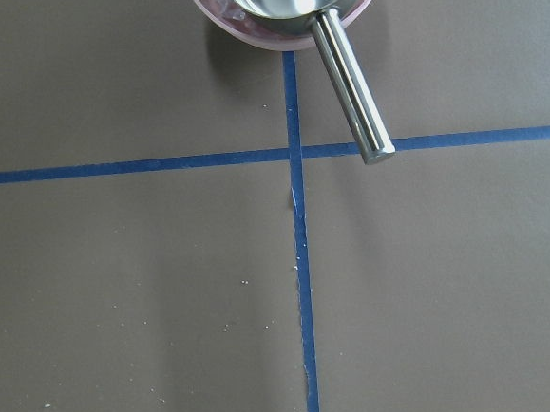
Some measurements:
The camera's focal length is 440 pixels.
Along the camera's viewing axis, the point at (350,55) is 25.6 cm out.
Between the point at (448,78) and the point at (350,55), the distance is 13.6 cm.
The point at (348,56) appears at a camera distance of 25.5 cm.
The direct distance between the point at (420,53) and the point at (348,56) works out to 12.9 cm.
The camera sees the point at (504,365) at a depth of 34.8 cm.
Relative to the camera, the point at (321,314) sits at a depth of 36.2 cm.
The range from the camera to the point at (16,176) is 38.6 cm.
